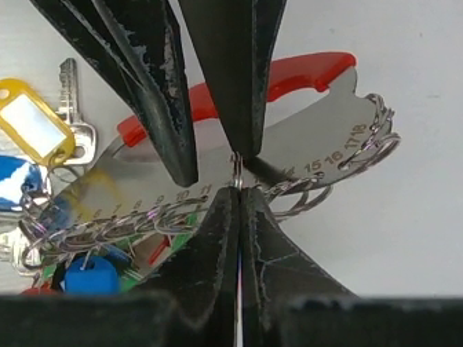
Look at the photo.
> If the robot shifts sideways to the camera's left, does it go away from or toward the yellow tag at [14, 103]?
Toward
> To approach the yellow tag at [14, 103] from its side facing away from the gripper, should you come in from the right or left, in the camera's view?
Left
